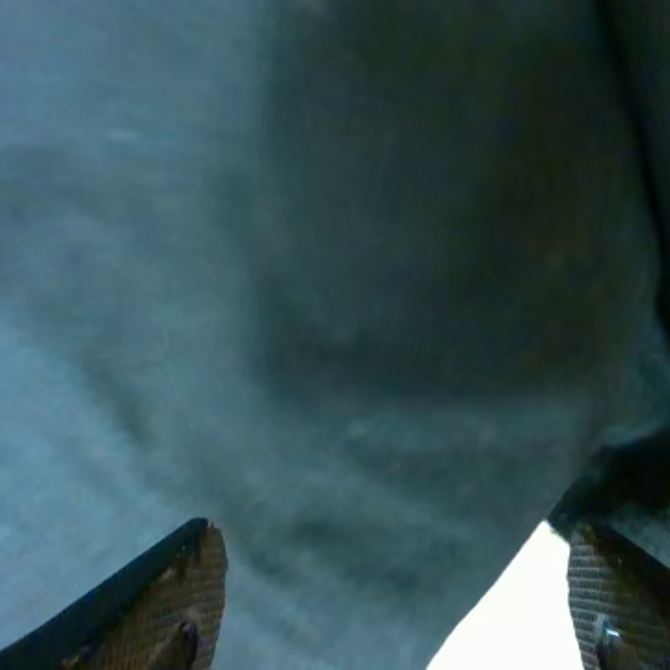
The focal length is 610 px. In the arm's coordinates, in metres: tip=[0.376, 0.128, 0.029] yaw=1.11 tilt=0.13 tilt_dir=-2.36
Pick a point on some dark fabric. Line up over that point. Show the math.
Dark fabric: at (319, 272)
Where the gripper would land: (415, 431)
Offset right in the image ≈ -0.020 m
Offset up in the image ≈ 0.034 m
Image right, in the arm's axes = (cos(yaw), sin(yaw)) = (cos(1.11), sin(1.11)) = (0.445, 0.896)
Image up, in the arm's axes = (-sin(yaw), cos(yaw)) = (-0.896, 0.445)
Move = offset right · image right + offset up · image up = -0.020 · (0.445, 0.896) + 0.034 · (-0.896, 0.445) = (-0.039, -0.003) m
Goal = tip + move = (0.376, 0.128) + (-0.039, -0.003) = (0.337, 0.125) m
Distance to move = √((-0.039)² + (-0.003)²) = 0.039 m
Lined up to begin with (within 0.02 m)? 0.039 ≥ 0.02, so no
